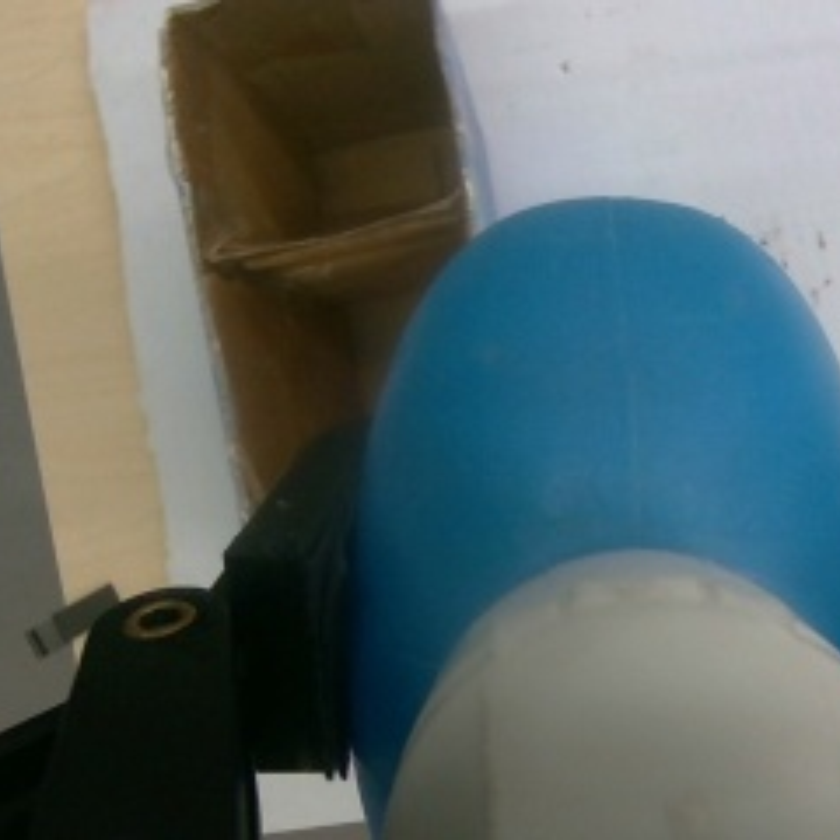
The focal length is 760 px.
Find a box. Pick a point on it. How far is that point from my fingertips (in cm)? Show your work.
Where the fingertips would meet: at (579, 471), depth ≈ 11.4 cm
Box: at (327, 141), depth ≈ 41.8 cm
Forward = object depth − fingertip depth = 41.8 − 11.4 = 30.4 cm
Right of the fingertips ≈ -11.3 cm
Down from the fingertips ≈ -16.2 cm
Total distance = √(forward² + right² + down²) = √(30.4² + (-11.3)² + (-16.2)²) = 36.3 cm
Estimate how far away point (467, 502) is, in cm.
7.5
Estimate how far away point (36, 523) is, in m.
1.155
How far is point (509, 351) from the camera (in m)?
0.081
